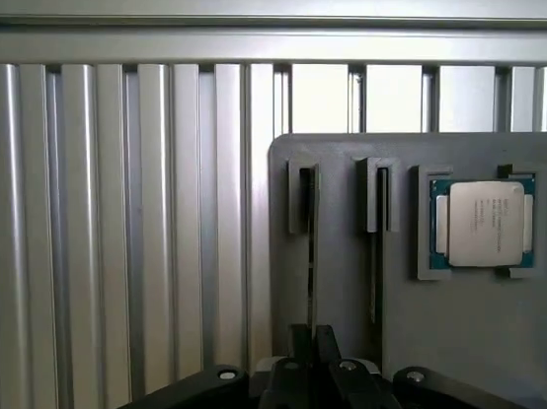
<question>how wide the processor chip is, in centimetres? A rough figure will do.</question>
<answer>4 cm</answer>
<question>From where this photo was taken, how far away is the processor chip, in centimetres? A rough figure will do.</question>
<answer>19 cm</answer>
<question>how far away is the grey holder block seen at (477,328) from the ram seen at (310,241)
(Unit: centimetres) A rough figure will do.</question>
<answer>10 cm</answer>
